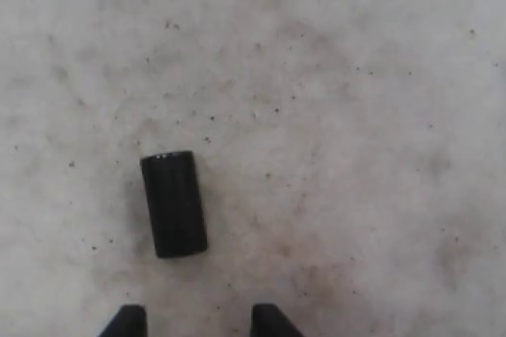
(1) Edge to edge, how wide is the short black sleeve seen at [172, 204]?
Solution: 17 millimeters
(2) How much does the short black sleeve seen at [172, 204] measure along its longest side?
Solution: 33 millimeters
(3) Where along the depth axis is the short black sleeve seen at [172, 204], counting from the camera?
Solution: 148 millimeters
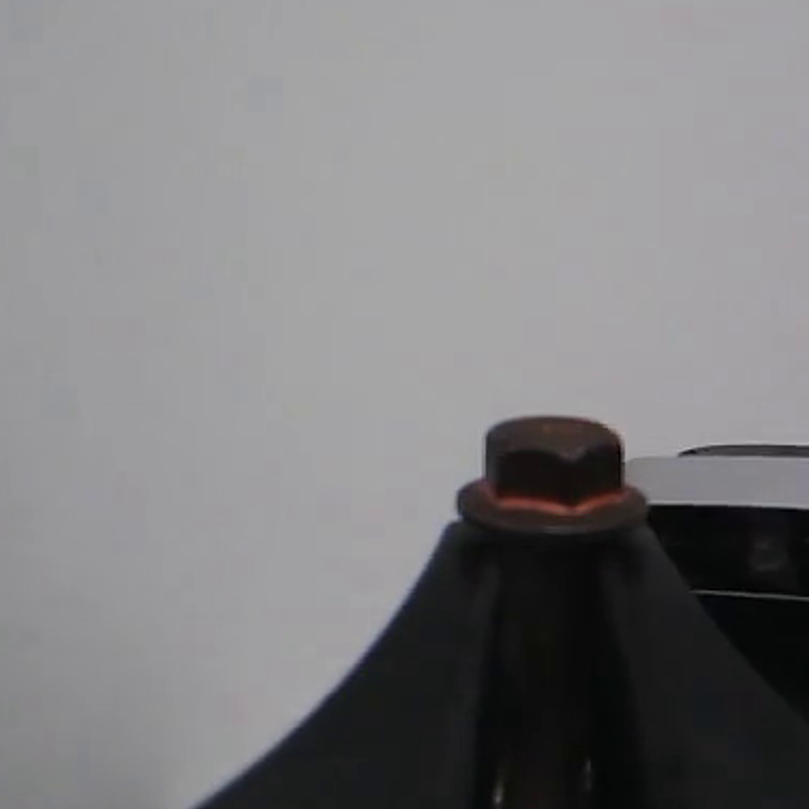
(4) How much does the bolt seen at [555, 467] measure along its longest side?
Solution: 14 millimeters
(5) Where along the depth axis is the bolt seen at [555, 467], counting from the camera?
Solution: 105 millimeters
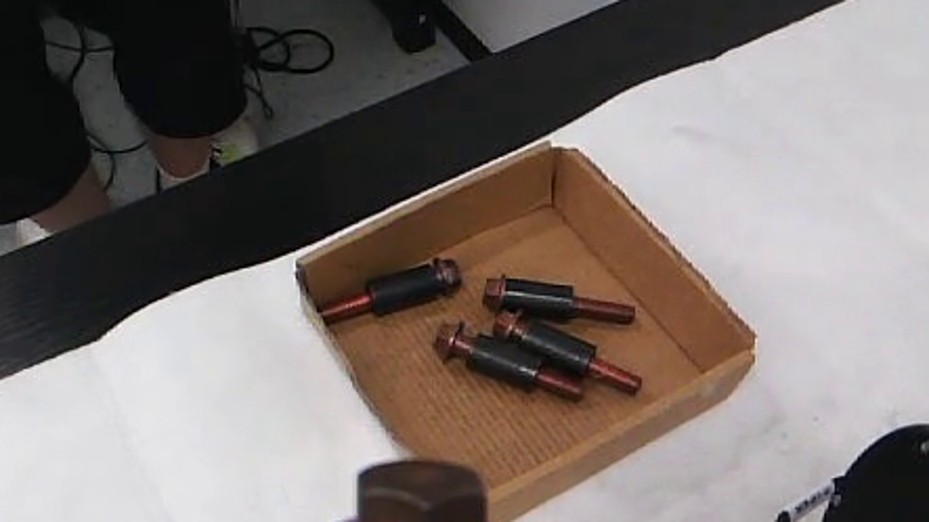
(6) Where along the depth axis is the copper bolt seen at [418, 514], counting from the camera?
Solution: 104 millimeters
